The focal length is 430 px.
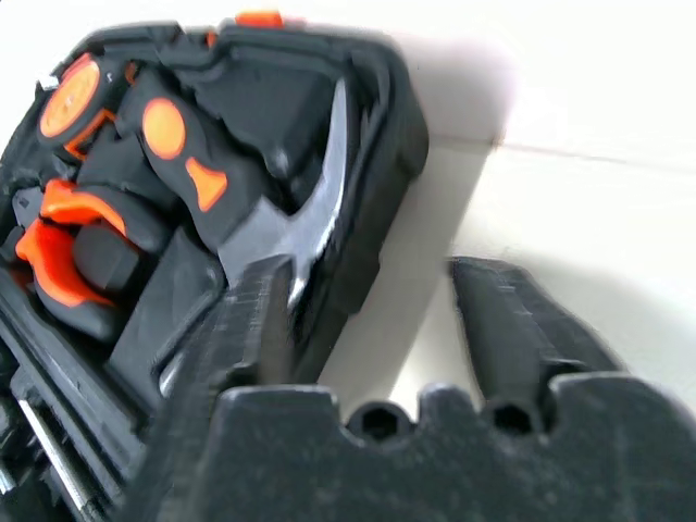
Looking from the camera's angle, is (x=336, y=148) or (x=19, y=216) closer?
(x=336, y=148)

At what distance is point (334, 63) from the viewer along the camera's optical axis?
0.13 m

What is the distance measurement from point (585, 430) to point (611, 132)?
99 millimetres

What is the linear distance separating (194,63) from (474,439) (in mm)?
169

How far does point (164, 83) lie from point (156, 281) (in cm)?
8.6

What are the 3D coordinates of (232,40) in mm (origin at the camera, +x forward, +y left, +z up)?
(155, 40, 79)

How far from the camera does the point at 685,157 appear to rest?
0.11 meters

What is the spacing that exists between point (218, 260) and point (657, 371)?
0.12m

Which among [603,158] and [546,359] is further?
[603,158]

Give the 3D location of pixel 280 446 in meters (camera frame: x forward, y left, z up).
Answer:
(0.052, 0.008, -0.023)

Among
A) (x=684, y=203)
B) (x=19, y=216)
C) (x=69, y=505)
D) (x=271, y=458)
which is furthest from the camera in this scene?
(x=19, y=216)

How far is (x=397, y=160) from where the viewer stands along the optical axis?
0.12m

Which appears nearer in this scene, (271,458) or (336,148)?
(271,458)

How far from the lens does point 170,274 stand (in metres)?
0.15

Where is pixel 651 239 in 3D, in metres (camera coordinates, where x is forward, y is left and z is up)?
(0.107, -0.078, 0.005)

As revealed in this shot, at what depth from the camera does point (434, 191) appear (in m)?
0.14

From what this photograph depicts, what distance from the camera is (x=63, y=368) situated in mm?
155

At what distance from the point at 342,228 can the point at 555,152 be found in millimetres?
67

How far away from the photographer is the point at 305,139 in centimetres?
13.9

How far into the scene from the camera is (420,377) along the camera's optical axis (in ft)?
0.39

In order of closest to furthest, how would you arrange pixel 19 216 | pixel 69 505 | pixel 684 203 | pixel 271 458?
pixel 271 458
pixel 684 203
pixel 69 505
pixel 19 216

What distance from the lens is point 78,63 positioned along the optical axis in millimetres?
221

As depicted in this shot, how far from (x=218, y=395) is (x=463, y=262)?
70 mm
